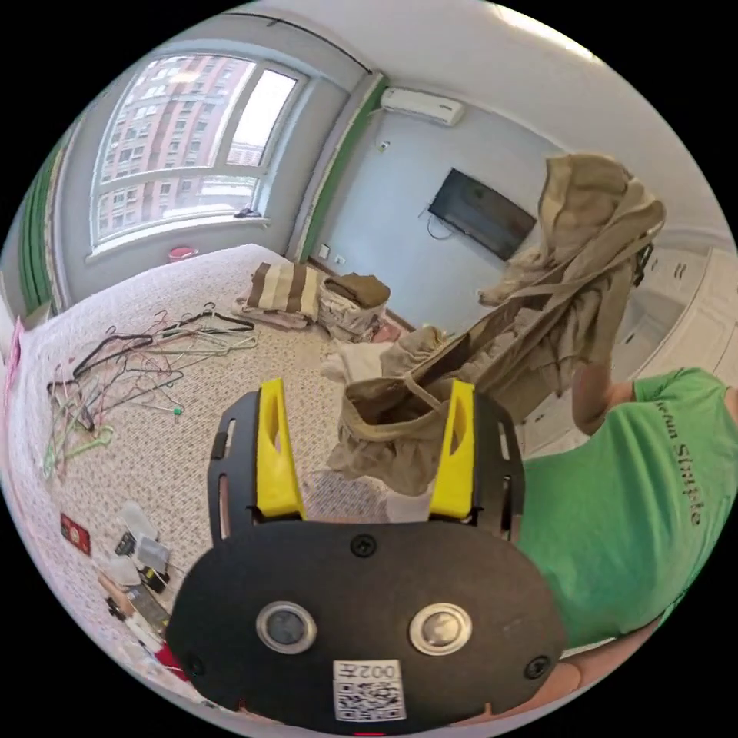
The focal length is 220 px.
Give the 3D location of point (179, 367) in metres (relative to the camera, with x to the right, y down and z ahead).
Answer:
(-0.737, -0.030, 0.627)

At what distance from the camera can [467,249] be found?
1.936 m

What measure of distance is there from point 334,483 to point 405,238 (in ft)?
8.155

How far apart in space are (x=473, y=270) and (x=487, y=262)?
7.06 inches

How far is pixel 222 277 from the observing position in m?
1.013

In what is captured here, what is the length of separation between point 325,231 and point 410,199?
1.218m

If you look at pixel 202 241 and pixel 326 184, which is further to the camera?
pixel 326 184

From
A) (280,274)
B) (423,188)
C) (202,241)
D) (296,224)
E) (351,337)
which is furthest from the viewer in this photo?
(296,224)

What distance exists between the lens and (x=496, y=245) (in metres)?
1.722

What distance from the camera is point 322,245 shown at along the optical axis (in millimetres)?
2630

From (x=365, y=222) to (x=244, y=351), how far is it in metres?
2.304

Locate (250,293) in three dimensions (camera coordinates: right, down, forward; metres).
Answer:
(-0.584, -0.389, 0.893)

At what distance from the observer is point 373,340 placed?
3.805ft

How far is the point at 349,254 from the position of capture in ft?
8.413

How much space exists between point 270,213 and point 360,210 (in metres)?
1.067

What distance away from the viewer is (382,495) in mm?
666

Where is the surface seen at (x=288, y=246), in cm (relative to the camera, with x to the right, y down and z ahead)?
(-113.3, -173.2, 249.1)

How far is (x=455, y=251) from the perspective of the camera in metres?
2.009

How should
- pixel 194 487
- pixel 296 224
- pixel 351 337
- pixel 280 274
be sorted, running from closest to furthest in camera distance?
pixel 194 487 < pixel 280 274 < pixel 351 337 < pixel 296 224

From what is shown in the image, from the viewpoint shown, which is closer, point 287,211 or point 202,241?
point 202,241

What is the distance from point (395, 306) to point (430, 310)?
18.10 inches

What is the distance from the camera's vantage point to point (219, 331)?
78.1cm

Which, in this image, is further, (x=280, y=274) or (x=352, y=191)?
(x=352, y=191)
